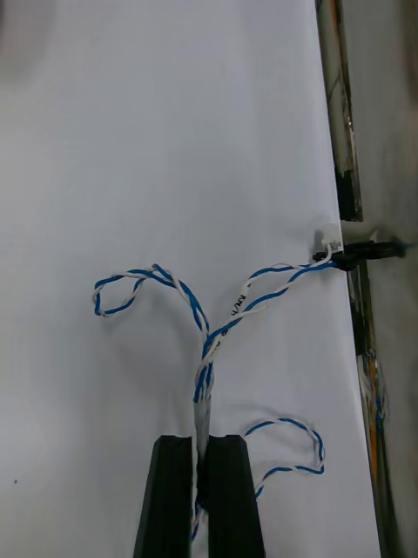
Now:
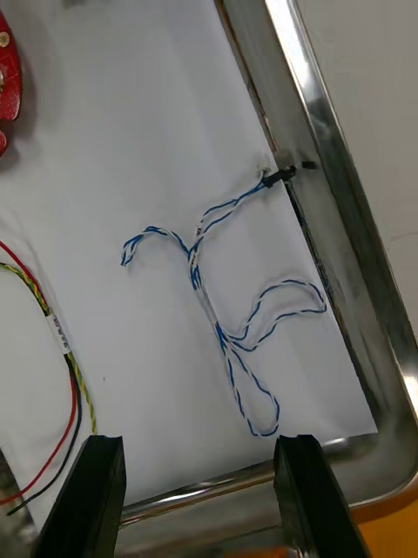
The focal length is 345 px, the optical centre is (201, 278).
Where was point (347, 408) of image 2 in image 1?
out of view
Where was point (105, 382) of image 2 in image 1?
[20, 484]
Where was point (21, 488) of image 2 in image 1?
out of view
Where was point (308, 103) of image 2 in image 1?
out of view
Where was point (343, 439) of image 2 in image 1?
out of view
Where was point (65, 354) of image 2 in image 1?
out of view
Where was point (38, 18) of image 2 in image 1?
out of view
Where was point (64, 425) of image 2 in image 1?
out of view
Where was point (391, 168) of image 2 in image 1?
out of view
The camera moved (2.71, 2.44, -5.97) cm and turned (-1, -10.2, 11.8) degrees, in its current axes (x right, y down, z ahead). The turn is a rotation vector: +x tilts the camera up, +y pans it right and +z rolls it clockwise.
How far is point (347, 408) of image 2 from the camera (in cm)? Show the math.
In image 1: out of view, so can't triangulate
Estimated depth ≈ 18.4 cm
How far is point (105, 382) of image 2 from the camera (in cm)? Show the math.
In image 1: (20, 484)
Lens distortion: small
Without the rotation = (20, 484) rotated by (1, 10.2, -11.8) degrees = (134, 488)
Shift in y = 488 - 382 = 106 px
Pixels from centre = 488 - 278 = 210 px
Depth = (focal length × move down - pixels from centre × move ahead) / shift = (345 × 2.44 - 210 × (-5.97)) / 106 = (841.8 - (-1253.7)) / 106 = 2095.5 / 106 = 19.8 cm
